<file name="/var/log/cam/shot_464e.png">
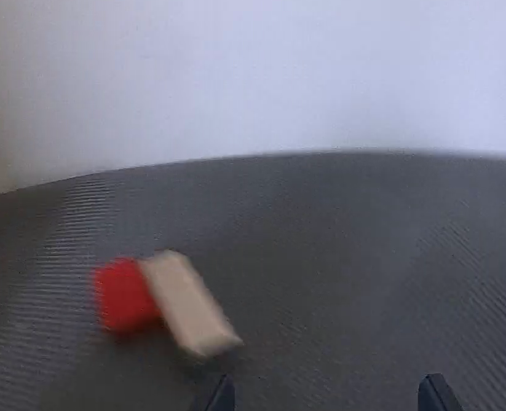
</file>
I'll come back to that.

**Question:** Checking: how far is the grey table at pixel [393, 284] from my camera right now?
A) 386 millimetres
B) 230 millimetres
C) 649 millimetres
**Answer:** B

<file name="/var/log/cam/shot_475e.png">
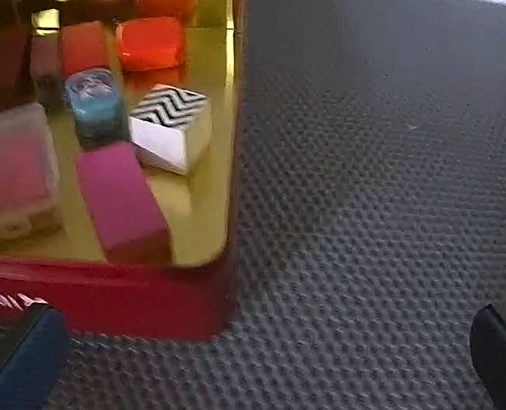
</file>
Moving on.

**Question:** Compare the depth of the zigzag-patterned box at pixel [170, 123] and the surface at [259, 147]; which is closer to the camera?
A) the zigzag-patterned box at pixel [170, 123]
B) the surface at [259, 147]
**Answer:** A

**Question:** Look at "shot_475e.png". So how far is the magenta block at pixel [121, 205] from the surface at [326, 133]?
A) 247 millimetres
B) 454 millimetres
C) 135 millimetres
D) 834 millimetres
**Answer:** C

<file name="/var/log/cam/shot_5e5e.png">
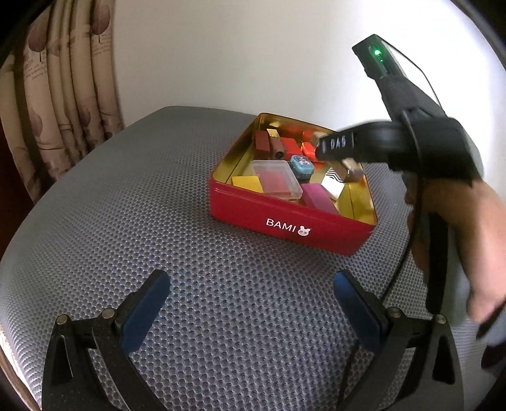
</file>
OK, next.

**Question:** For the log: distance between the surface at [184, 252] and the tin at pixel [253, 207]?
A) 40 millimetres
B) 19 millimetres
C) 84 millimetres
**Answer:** C

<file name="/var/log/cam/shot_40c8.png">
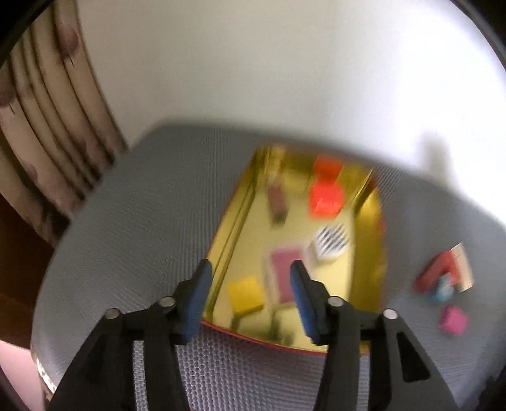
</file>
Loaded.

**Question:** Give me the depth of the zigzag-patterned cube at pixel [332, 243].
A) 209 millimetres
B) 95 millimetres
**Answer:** A

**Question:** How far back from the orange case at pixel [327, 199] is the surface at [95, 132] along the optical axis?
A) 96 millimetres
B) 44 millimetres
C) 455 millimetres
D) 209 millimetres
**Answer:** D

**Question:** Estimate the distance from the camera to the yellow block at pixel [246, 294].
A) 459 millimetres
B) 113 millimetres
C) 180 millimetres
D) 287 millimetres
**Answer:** C

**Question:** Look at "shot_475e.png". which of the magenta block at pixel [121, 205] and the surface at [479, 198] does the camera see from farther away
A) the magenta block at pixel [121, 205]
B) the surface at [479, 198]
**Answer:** B

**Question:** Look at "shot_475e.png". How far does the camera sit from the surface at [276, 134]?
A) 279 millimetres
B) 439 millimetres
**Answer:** A

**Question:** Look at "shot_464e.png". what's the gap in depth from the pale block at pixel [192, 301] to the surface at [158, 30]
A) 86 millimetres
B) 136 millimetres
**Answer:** B

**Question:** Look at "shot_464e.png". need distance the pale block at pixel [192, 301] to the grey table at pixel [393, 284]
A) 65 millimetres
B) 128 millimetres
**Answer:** B

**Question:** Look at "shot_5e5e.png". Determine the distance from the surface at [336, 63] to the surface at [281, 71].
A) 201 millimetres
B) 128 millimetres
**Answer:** B

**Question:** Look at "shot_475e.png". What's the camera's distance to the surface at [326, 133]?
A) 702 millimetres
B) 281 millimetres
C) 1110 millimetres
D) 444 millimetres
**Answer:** B

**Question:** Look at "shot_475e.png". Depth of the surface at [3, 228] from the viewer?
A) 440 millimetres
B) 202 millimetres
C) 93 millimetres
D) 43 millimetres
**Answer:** B

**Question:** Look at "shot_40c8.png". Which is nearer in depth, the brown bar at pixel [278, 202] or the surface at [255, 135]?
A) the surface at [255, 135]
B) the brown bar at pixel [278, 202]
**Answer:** B

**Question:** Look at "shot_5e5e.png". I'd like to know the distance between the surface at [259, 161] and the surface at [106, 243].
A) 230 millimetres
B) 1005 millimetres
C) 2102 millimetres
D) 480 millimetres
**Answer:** A

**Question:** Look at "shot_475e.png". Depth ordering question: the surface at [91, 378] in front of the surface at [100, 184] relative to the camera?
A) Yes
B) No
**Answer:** A

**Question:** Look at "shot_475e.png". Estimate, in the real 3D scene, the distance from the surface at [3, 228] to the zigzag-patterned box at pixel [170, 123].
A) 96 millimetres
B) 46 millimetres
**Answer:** A

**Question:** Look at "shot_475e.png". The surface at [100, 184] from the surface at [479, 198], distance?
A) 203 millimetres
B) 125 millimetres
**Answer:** A

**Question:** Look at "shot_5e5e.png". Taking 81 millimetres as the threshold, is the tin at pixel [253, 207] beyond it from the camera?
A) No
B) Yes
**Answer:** B

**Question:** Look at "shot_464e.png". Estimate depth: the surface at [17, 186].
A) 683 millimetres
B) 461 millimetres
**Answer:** B

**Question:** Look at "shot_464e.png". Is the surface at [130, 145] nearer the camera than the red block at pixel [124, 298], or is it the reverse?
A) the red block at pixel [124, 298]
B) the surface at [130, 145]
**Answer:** A

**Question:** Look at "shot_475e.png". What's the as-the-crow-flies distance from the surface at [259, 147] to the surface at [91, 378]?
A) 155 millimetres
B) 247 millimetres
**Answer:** A

